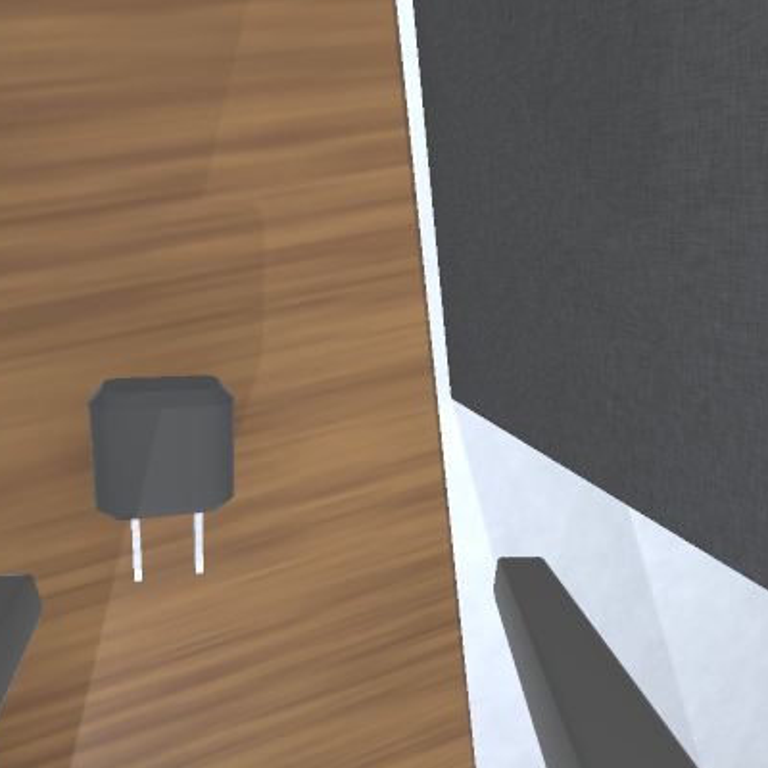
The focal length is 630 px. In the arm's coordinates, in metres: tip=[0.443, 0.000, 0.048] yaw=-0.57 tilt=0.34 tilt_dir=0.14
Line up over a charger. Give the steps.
Charger: pixel (162, 452)
Going straight down, the gripper lands at: (237, 489)
Error right in the picture: about -0.016 m
Error up in the picture: about 0.017 m
Picture right, in the arm's axes = (cos(yaw), sin(yaw)) = (cos(-0.57), sin(-0.57)) = (0.842, -0.540)
Picture up, in the arm's axes = (-sin(yaw), cos(yaw)) = (0.540, 0.842)
Move = error right * picture right + error up * picture up = -0.016 * (0.842, -0.540) + 0.017 * (0.540, 0.842) = (-0.004, 0.023) m
Target = tip + move = (0.443, 0.000) + (-0.004, 0.023) = (0.439, 0.023) m
Length of the move = sqrt((-0.004)^2 + 0.023^2) = 0.023 m
Lined up already (within 0.02 m)? 0.023 >= 0.02, so no
